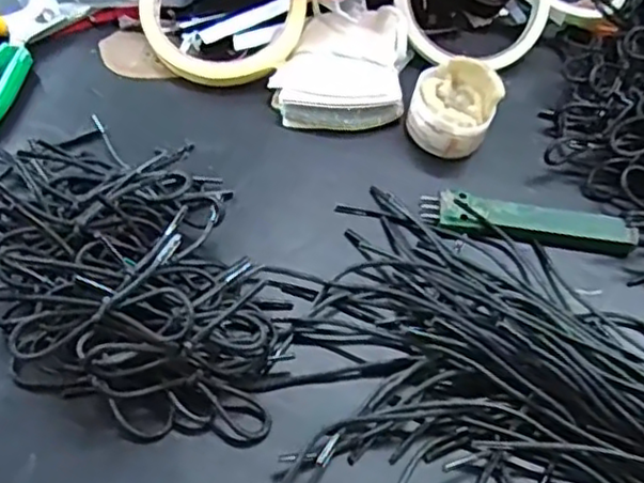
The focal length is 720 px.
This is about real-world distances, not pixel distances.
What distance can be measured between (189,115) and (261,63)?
52mm

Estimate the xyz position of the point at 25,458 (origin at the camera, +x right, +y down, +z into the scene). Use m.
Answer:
(-0.116, 0.085, 0.283)

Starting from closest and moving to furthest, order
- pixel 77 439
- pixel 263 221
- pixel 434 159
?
pixel 77 439 → pixel 263 221 → pixel 434 159

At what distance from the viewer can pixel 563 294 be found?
1.178 feet

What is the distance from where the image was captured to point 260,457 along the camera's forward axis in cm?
29.8

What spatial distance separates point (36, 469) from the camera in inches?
11.07

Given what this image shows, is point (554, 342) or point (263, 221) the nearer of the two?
point (554, 342)

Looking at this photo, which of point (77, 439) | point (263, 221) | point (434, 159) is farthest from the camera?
point (434, 159)

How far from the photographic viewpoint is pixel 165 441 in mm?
295

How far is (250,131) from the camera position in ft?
1.295

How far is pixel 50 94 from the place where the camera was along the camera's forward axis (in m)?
0.388

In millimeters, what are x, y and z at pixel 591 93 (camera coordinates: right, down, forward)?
(158, -87, 426)

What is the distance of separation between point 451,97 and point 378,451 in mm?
196

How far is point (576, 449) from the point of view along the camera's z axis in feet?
0.981

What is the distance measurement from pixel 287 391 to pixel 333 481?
42mm

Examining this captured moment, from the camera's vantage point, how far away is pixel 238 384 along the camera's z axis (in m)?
0.310

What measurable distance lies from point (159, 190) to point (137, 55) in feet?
0.386

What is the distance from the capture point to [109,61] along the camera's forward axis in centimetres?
40.5

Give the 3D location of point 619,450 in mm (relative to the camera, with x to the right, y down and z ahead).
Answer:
(123, 86, 301)

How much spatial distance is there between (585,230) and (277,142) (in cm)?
16.9

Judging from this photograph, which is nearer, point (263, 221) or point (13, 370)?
point (13, 370)

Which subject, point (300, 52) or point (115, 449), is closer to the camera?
point (115, 449)

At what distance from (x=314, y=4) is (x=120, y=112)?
5.17 inches
